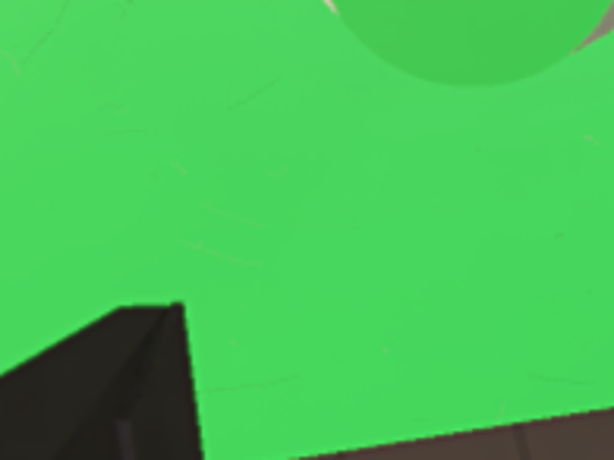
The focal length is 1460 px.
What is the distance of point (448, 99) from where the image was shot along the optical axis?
13.21 inches

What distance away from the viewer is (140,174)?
35.3cm

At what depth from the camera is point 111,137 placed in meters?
0.350

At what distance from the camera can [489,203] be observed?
1.127ft

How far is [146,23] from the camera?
0.339m
